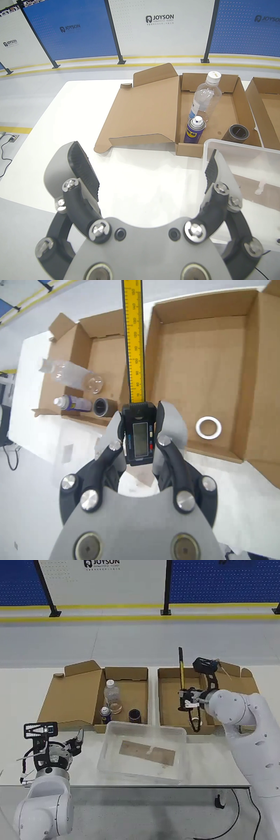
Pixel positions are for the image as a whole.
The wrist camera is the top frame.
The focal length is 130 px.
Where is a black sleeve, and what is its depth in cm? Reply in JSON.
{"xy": [237, 132], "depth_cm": 34.6}
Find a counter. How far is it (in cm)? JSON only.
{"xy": [139, 178], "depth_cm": 36.9}
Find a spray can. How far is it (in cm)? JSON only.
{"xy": [194, 130], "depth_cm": 32.2}
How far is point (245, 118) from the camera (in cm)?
39.0
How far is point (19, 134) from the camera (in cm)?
168.7
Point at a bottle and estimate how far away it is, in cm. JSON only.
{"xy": [205, 99], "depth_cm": 31.5}
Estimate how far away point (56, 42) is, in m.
2.23
